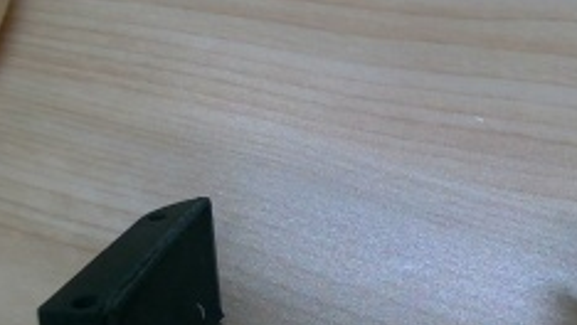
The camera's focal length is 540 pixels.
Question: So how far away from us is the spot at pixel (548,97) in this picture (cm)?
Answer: 13cm.

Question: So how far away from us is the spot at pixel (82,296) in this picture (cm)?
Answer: 6cm.

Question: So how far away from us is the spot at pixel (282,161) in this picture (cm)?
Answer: 12cm.

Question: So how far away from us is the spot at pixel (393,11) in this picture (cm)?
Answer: 15cm.

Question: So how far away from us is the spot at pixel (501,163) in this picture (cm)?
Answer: 12cm.

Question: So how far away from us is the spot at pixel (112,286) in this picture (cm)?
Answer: 7cm.

